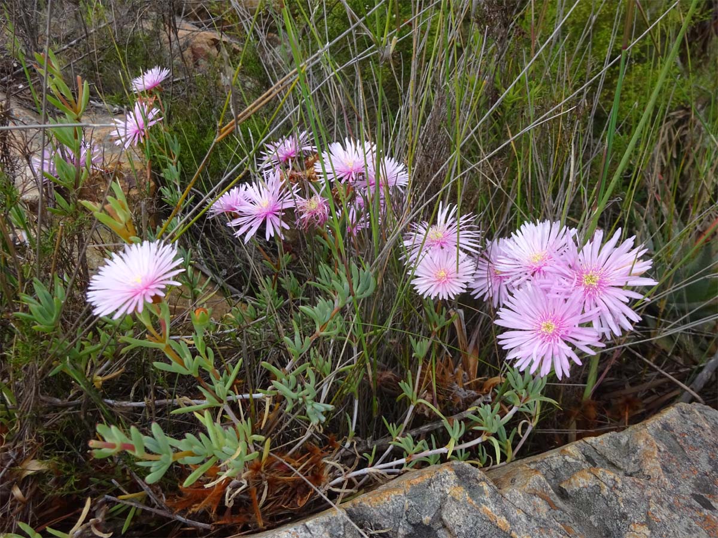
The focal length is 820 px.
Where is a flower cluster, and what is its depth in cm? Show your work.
Position in the image: (532, 283)
Edges: (405, 248), (638, 315)
Span in the image = sqrt((638 - 405)^2 + (315 - 248)^2) = 242 px
Real span: about 12.0 cm
Depth = focal length * real span / span in the image = 820 * 12.0 / 242 = 40.7 cm
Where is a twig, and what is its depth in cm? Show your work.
Position in the image: (146, 404)
Edges: (44, 402), (266, 397)
Span in the image = sqrt((266 - 44)^2 + (402 - 397)^2) = 222 px
Real span: about 11.1 cm
Depth = focal length * real span / span in the image = 820 * 11.1 / 222 = 41.0 cm
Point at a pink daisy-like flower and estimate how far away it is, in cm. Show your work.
Position in the image: (545, 331)
Edges: (498, 312), (603, 345)
Span in the image = sqrt((603 - 498)^2 + (345 - 312)^2) = 110 px
Real span: about 5.3 cm
Depth = focal length * real span / span in the image = 820 * 5.3 / 110 = 39.5 cm
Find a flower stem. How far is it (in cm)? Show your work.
Position in the image: (591, 377)
Edges: (584, 401), (596, 352)
Span in the image = sqrt((596 - 584)^2 + (401 - 352)^2) = 50 px
Real span: about 2.9 cm
Depth = focal length * real span / span in the image = 820 * 2.9 / 50 = 47.6 cm
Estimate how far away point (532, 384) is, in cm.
42.8
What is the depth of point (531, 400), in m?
0.422
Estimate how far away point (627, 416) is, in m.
0.501
